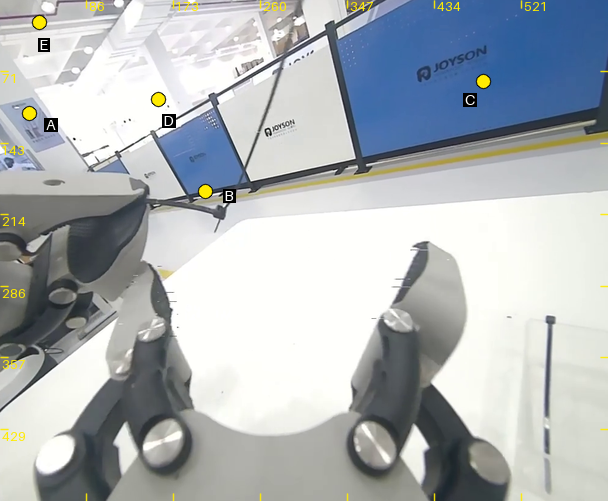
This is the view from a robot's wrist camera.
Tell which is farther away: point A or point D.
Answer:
point D
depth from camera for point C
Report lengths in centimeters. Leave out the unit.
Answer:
188
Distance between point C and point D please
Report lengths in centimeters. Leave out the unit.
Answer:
682
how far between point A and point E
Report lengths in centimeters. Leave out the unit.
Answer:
264
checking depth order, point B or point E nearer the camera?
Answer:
point B
